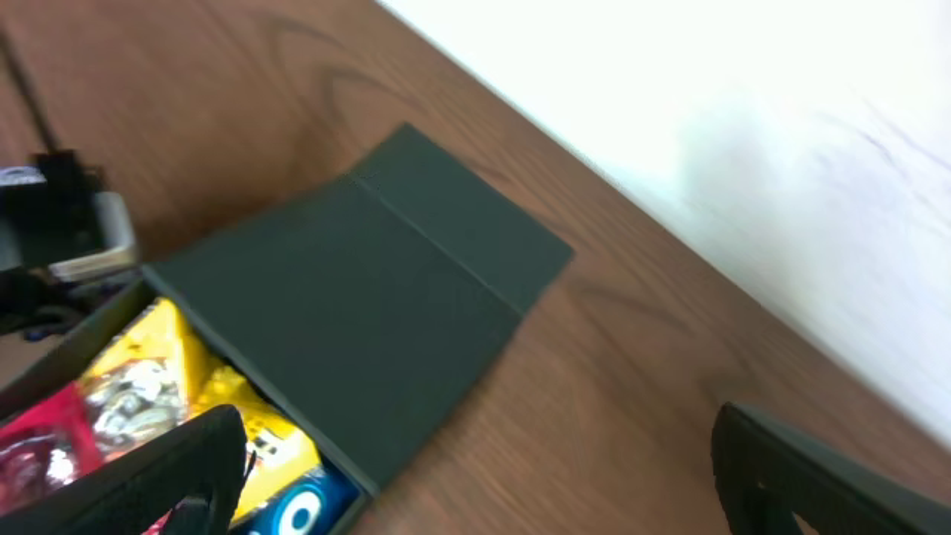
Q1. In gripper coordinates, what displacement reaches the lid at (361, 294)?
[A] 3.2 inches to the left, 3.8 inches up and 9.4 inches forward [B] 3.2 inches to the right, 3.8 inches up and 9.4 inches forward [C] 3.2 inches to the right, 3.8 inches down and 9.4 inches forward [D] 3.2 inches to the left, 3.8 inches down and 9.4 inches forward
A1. [D]

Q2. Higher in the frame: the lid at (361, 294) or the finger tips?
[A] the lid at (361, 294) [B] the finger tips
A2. [A]

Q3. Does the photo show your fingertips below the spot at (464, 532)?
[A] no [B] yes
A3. [A]

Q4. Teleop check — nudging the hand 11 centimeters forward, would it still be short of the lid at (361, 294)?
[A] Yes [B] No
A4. [A]

